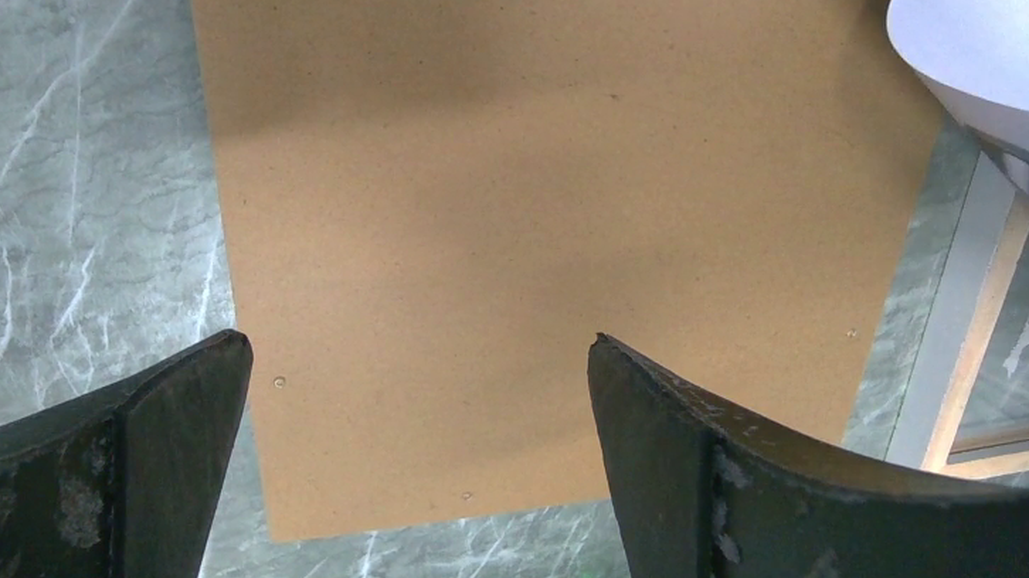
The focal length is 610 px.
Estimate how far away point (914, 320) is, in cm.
31.2
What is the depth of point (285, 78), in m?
0.215
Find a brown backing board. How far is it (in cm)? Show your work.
Position in the image: (573, 133)
Endpoints: (227, 235), (930, 147)
Apparent span = sqrt((930 - 227)**2 + (235 - 147)**2) = 708 px
True span ~ 30.4 cm
Distance = focal length * true span / apparent span = 610 * 30.4 / 708 = 26.2 cm
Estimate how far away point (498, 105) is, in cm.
23.1
